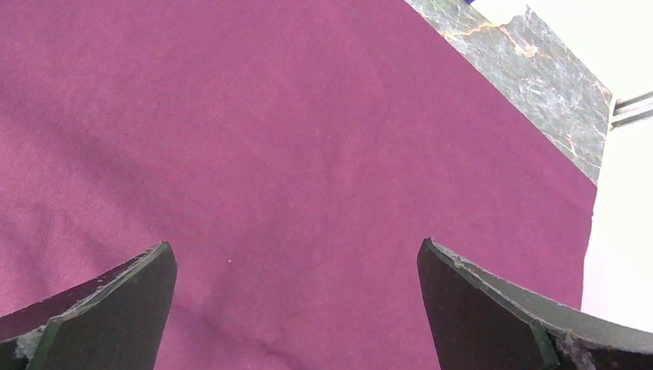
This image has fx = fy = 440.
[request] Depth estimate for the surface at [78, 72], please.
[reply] Estimated at 24.2 cm.
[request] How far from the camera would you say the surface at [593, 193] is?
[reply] 45.7 cm.
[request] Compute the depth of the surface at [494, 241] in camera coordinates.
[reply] It's about 37.2 cm away.
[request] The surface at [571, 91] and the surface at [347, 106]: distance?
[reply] It comes to 29.0 cm.
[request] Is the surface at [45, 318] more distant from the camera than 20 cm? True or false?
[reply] false
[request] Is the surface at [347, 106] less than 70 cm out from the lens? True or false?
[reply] true
